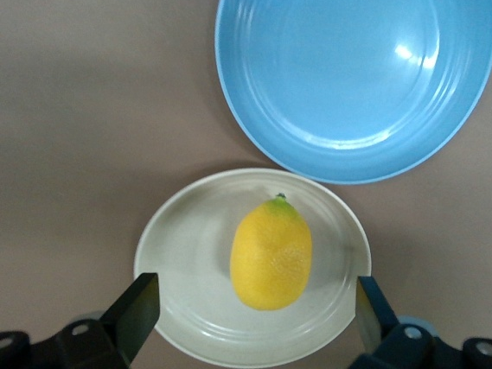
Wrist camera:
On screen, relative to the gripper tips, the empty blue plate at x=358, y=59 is higher.
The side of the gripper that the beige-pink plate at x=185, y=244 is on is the left.
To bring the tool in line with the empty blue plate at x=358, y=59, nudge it right.
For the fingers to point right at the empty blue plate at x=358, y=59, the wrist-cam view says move up.
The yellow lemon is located 3 inches from the end effector's fingertips.
